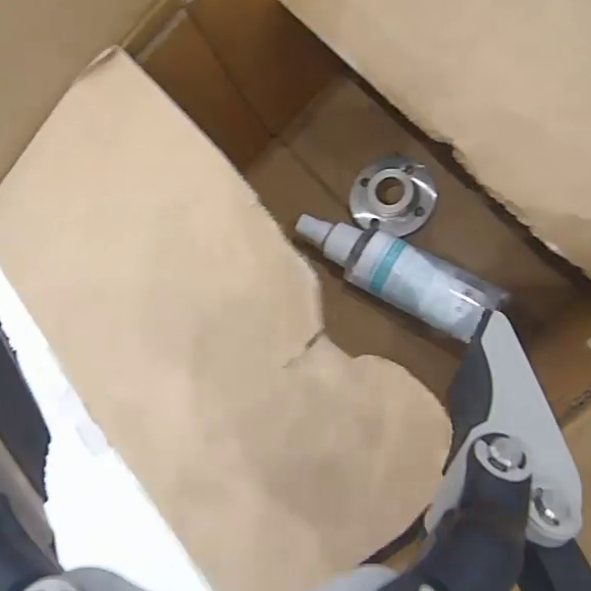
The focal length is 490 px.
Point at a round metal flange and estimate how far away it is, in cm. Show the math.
Position in the image: (392, 194)
Opposite edges: (352, 185), (435, 206)
Size in the image = √((435 − 352)² + (206 − 185)²) = 86 px
Real size ≈ 5.5 cm
Depth = focal length × real size / size in the image = 490 × 5.5 / 86 = 31.3 cm
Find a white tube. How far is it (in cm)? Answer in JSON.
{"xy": [405, 272], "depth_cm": 29.2}
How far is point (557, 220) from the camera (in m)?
0.198
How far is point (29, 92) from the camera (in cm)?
23.2
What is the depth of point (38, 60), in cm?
22.6
